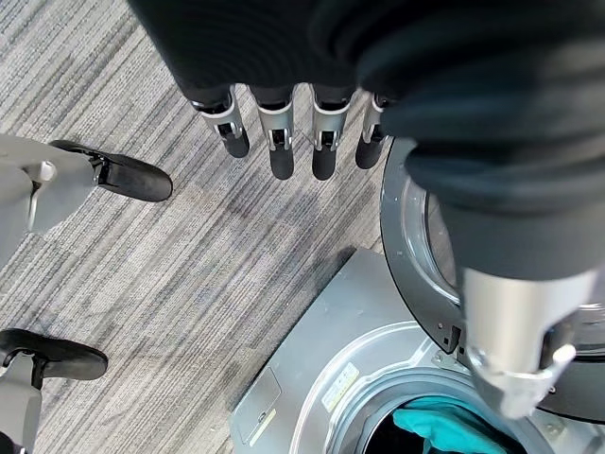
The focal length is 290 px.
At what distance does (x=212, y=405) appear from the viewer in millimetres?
679

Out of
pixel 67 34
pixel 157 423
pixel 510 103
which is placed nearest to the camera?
pixel 510 103

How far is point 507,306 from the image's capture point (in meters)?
0.068

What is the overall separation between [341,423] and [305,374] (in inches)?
4.21

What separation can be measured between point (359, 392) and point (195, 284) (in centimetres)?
36.8

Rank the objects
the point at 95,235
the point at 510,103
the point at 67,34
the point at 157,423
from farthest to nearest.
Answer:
1. the point at 157,423
2. the point at 95,235
3. the point at 67,34
4. the point at 510,103

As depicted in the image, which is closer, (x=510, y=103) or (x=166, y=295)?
(x=510, y=103)

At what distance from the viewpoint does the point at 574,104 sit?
0.146 ft

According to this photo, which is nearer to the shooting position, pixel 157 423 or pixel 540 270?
pixel 540 270

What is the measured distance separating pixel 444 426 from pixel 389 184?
0.365 metres

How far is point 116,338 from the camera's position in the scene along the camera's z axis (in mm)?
560

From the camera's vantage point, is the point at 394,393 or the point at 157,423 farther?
the point at 157,423

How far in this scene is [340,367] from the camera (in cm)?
53.4

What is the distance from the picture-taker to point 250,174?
0.576 meters

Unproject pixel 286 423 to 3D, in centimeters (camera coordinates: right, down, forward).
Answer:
(-4.4, 33.4, 54.9)

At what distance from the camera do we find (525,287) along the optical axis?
0.209ft

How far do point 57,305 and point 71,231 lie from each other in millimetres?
136

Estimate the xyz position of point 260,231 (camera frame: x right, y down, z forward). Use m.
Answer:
(-0.104, -0.024, 0.613)

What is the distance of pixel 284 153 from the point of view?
0.566ft

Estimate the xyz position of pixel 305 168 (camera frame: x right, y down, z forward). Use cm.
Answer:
(-1.0, -15.5, 61.9)

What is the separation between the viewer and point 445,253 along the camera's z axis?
39.0 centimetres

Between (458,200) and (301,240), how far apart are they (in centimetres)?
59.9

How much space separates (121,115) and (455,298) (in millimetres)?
572
